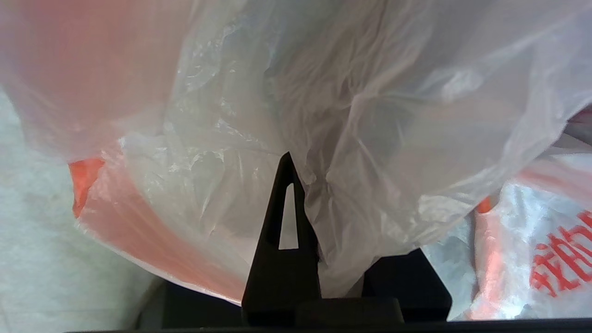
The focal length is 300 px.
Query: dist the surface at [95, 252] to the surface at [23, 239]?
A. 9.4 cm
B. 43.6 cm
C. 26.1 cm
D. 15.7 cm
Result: A
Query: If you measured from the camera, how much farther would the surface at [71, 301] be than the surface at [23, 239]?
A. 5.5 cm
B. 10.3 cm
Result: B
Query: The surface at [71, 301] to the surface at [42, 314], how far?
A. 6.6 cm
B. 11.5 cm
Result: A
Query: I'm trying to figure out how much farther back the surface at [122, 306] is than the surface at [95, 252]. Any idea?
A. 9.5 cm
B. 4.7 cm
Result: A
